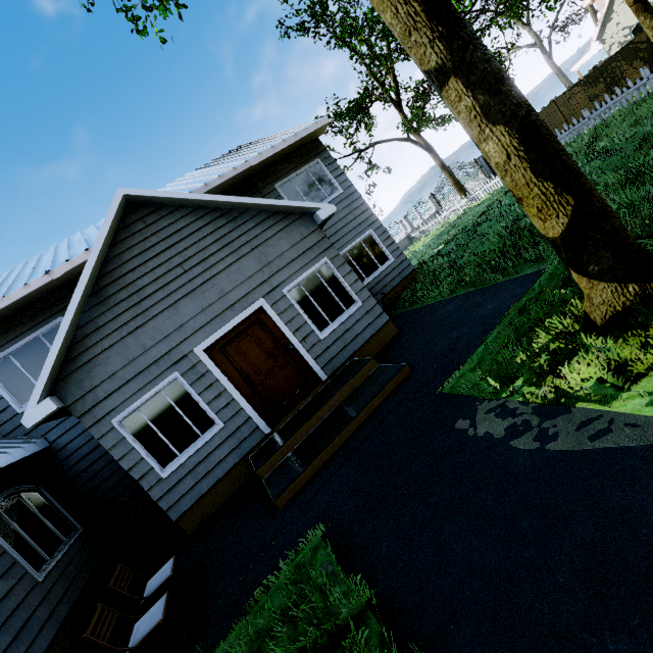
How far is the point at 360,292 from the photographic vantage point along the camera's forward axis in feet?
25.5

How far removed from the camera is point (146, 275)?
20.6ft

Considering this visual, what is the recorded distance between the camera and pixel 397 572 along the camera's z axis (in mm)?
2598

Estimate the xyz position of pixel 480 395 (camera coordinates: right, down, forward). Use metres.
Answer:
(1.74, 0.78, 3.70)

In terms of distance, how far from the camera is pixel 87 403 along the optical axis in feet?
18.7

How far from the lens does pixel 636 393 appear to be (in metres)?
2.56

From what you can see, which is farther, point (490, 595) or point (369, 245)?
point (369, 245)

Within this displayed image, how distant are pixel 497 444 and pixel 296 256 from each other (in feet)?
18.2

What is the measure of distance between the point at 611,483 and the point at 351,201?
10.8 meters

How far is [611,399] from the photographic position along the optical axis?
8.61 feet

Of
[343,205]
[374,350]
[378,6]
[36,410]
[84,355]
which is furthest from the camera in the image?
[343,205]

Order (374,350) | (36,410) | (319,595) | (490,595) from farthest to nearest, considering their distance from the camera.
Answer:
(374,350) → (36,410) → (319,595) → (490,595)

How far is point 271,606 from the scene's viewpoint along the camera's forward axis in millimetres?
2979

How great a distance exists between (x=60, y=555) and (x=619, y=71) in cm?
3420

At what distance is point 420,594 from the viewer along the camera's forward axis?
2.34m

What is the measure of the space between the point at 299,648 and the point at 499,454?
229 centimetres

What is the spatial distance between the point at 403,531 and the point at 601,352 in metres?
2.48

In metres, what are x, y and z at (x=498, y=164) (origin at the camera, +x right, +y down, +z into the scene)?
(1.71, -1.60, 3.24)

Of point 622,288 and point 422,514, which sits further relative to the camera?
point 622,288

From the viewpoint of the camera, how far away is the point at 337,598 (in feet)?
8.99

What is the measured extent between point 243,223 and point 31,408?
494 cm

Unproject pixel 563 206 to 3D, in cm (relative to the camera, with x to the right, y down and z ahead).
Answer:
(224, -113, 309)

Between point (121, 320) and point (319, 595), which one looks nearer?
point (319, 595)
